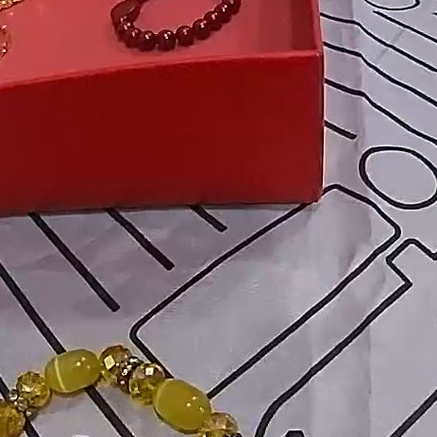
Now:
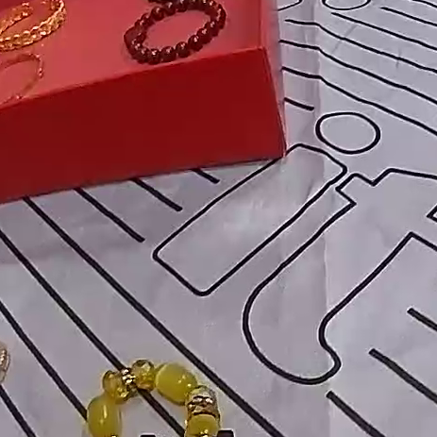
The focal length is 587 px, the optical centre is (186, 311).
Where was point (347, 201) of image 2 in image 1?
[401, 280]
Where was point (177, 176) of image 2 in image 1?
[170, 214]
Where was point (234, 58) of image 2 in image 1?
[275, 65]
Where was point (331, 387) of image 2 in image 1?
out of view
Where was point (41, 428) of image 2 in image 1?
out of view
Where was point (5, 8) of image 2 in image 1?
out of view
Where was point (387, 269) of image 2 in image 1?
out of view
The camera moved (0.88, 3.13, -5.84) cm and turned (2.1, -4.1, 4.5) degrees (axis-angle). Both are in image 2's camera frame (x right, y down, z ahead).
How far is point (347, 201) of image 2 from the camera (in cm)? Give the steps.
Match in image 1: (401, 280)
Lens distortion: too large to triangulate
Depth: about 20.0 cm
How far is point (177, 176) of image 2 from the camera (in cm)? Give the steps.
Match in image 1: (170, 214)
Lens distortion: small
With the camera's turn undone = (170, 214) rotated by (-2.1, 4.1, -4.5) degrees = (205, 236)
Shift in y = 236 - 176 = 60 px
Pixels from centre = 236 - 311 = -75 px
Depth = (focal length * move down - pixels from centre * move ahead) / shift = (587 * 3.13 - (-75) * (-5.84)) / 60 = (1837.31 - 438) / 60 = 1399.31 / 60 = 23.3 cm
